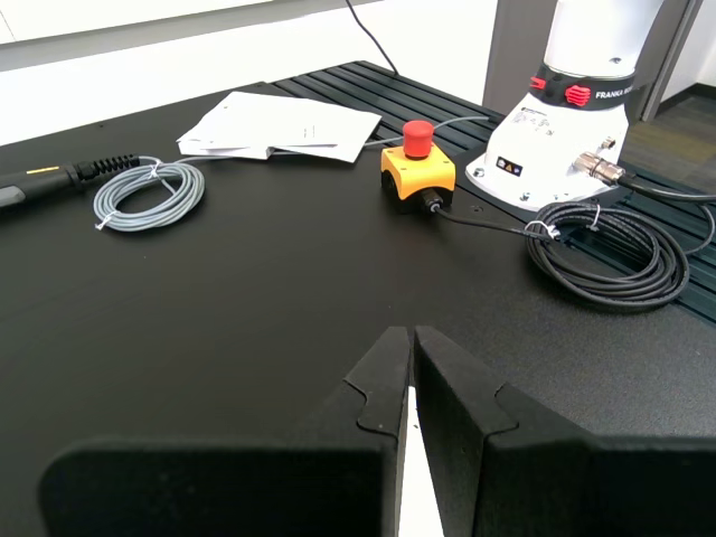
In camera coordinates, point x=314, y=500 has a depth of 3.4 cm.
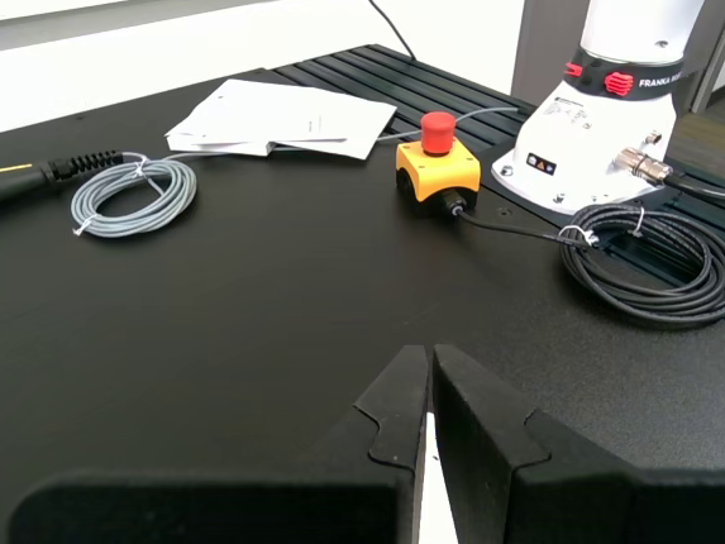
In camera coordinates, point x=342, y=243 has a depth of 51.5 cm.
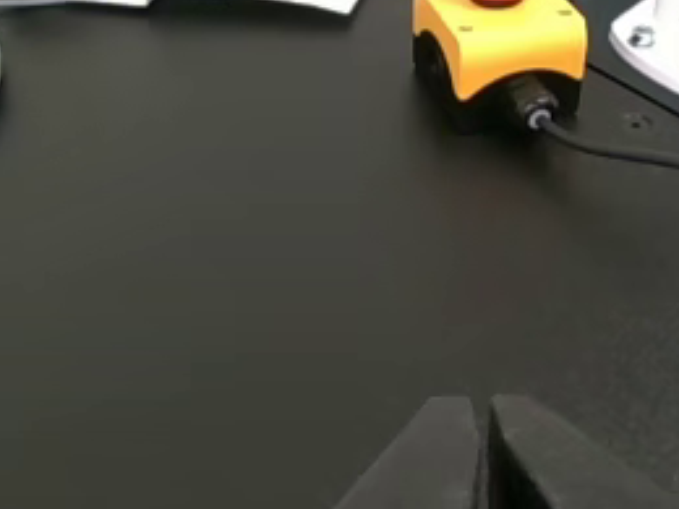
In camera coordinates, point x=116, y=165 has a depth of 53.5 cm.
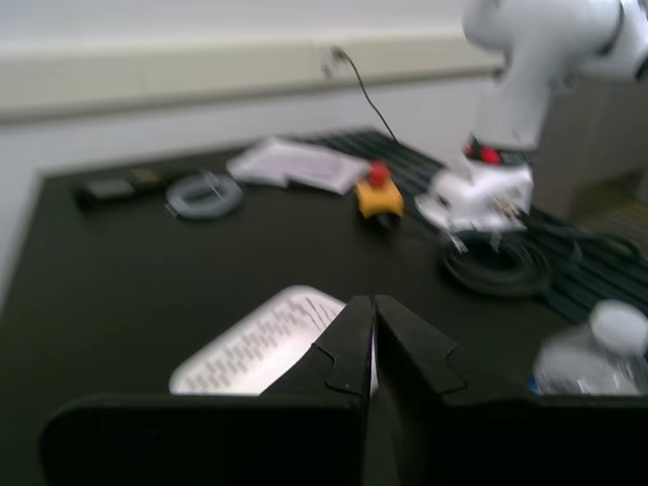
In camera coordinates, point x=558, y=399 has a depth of 3.5 cm.
